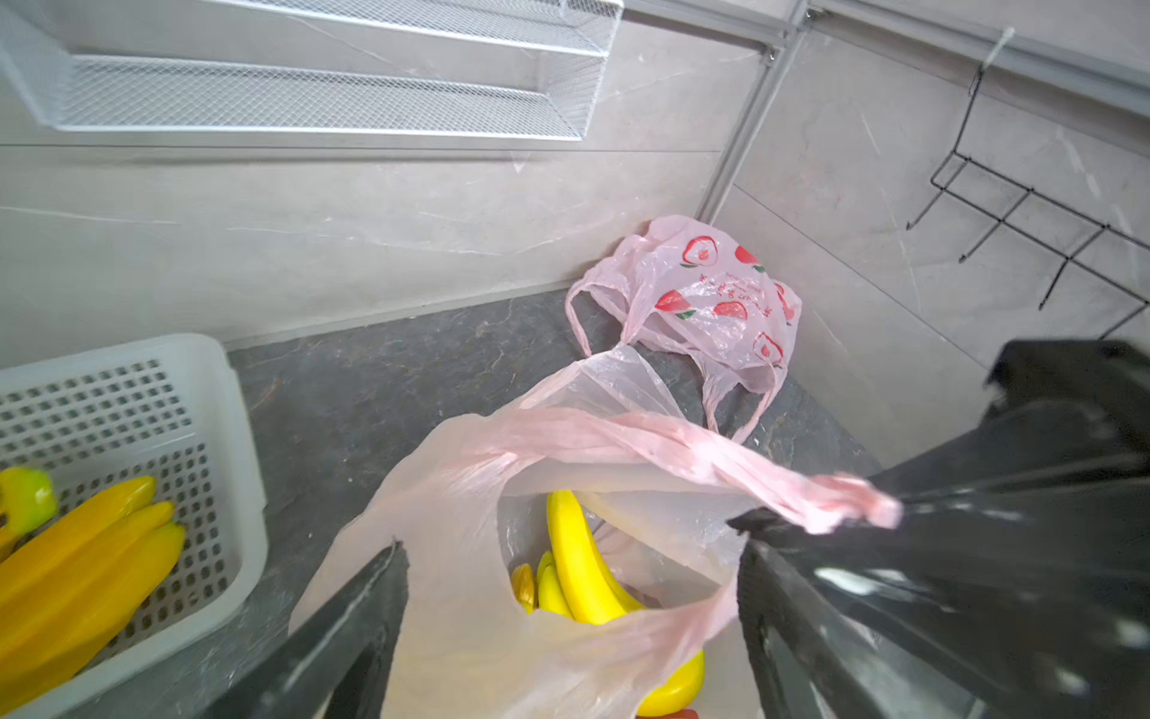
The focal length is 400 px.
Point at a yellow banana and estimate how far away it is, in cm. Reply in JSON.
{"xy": [102, 618], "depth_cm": 27.9}
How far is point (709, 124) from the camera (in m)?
0.726
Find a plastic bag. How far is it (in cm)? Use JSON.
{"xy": [689, 290], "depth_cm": 68.7}
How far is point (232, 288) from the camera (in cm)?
49.2
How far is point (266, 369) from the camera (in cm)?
49.4
